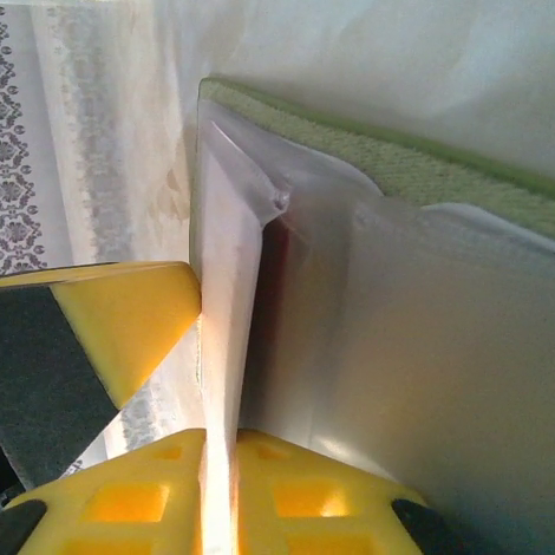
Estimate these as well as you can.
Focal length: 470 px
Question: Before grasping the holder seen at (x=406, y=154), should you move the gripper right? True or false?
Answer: True.

